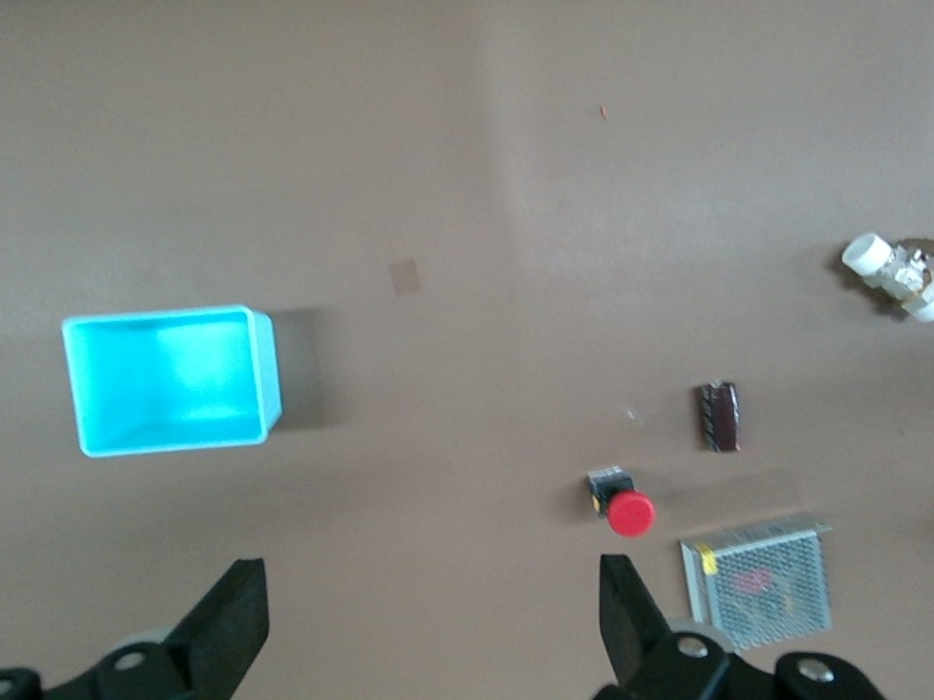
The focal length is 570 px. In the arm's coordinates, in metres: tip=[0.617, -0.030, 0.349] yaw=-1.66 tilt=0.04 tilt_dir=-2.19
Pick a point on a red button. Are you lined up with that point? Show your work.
Red button: pixel (631, 511)
Where the gripper would land: (446, 381)
Offset right in the picture ≈ 0.150 m
Offset up in the picture ≈ -0.100 m
Picture right, in the arm's axes = (cos(yaw), sin(yaw)) = (cos(-1.66), sin(-1.66)) = (-0.089, -0.996)
Picture up, in the arm's axes = (-sin(yaw), cos(yaw)) = (0.996, -0.089)
Move = offset right × picture right + offset up × picture up = 0.150 × (-0.089, -0.996) + (-0.100) × (0.996, -0.089) = (-0.113, -0.141) m
Target = tip + move = (0.617, -0.030) + (-0.113, -0.141) = (0.504, -0.171) m
Distance to move = √((-0.113)² + (-0.141)²) = 0.181 m
Lined up (within 0.02 m)? 0.181 ≥ 0.02, so no
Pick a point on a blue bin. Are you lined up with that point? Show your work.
Blue bin: pixel (164, 379)
Where the gripper would land: (446, 381)
Offset right in the picture ≈ -0.257 m
Offset up in the picture ≈ 0.008 m
Picture right, in the arm's axes = (cos(yaw), sin(yaw)) = (cos(-1.66), sin(-1.66)) = (-0.089, -0.996)
Picture up, in the arm's axes = (-sin(yaw), cos(yaw)) = (0.996, -0.089)
Move = offset right × picture right + offset up × picture up = -0.257 × (-0.089, -0.996) + 0.008 × (0.996, -0.089) = (0.031, 0.255) m
Target = tip + move = (0.617, -0.030) + (0.031, 0.255) = (0.648, 0.225) m
Distance to move = √(0.031² + 0.255²) = 0.257 m
Lined up (within 0.02 m)? 0.257 ≥ 0.02, so no
